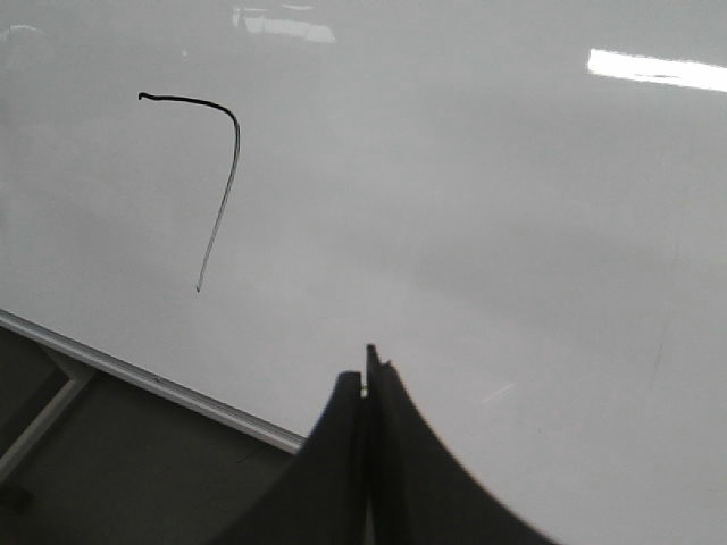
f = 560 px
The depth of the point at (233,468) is 114.1 cm.
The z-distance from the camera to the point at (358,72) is 35.0 cm.
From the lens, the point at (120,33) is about 42.4 cm away.
